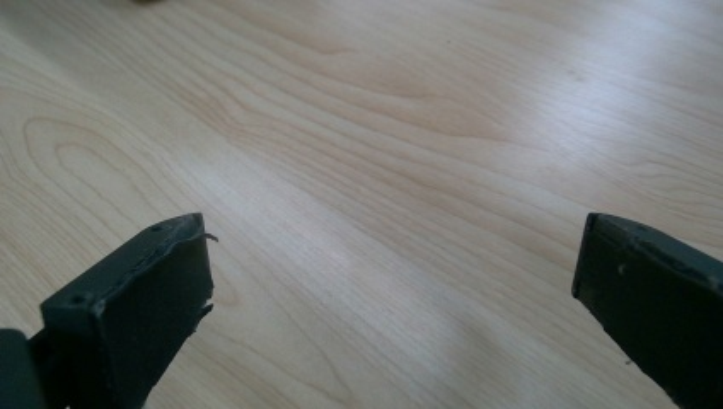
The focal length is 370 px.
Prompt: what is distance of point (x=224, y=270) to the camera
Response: about 5.0 inches

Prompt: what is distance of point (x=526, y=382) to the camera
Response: about 4.6 inches

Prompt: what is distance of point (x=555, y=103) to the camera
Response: about 7.3 inches

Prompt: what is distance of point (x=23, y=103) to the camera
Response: about 6.3 inches

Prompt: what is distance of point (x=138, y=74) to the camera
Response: about 6.9 inches

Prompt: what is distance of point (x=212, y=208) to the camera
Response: about 5.5 inches

